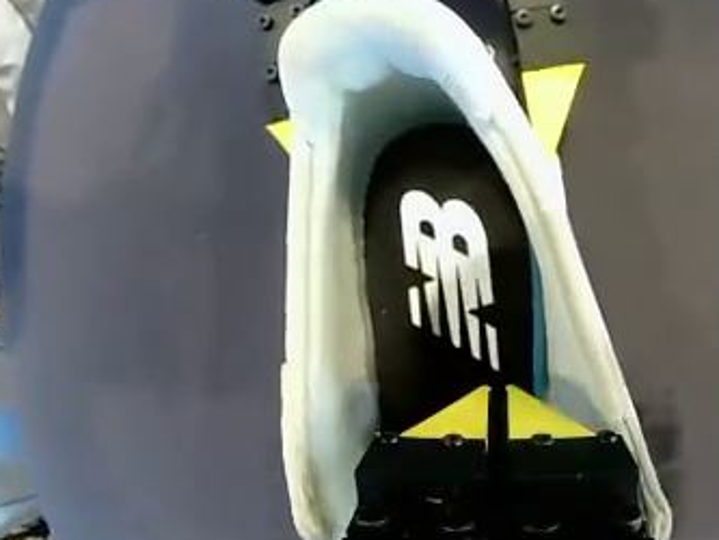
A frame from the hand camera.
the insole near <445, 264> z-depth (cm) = 13.2
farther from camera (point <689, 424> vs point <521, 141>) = point <689, 424>
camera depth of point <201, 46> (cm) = 24.8
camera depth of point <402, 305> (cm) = 13.9
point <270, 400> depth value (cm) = 21.1
